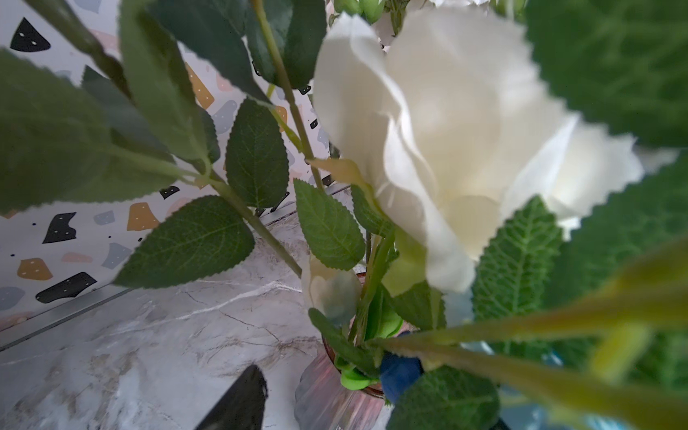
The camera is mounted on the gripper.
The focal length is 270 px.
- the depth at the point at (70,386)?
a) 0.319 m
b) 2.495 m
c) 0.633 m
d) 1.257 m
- a
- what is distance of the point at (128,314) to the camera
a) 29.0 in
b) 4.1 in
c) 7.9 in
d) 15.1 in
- d
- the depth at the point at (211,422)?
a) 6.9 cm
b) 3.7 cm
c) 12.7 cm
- a
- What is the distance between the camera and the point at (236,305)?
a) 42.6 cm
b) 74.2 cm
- a
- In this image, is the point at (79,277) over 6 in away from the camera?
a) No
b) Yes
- b
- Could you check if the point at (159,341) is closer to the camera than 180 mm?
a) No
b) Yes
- a
